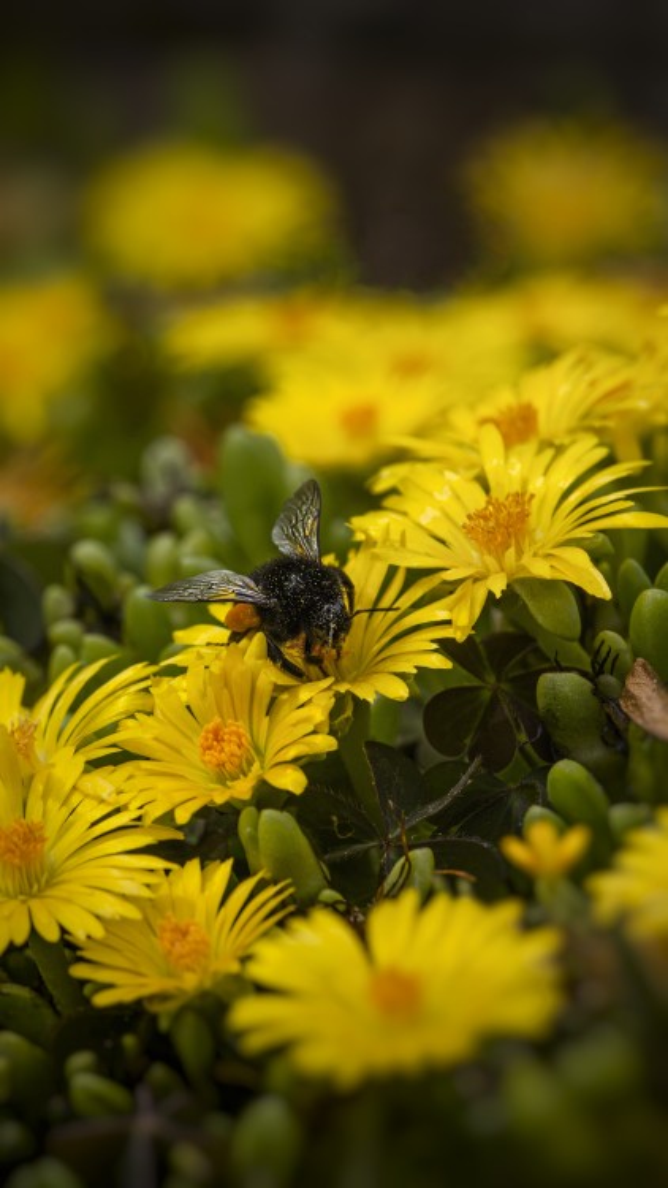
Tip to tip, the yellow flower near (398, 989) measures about 33 millimetres.
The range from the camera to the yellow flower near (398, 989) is 209 millimetres.
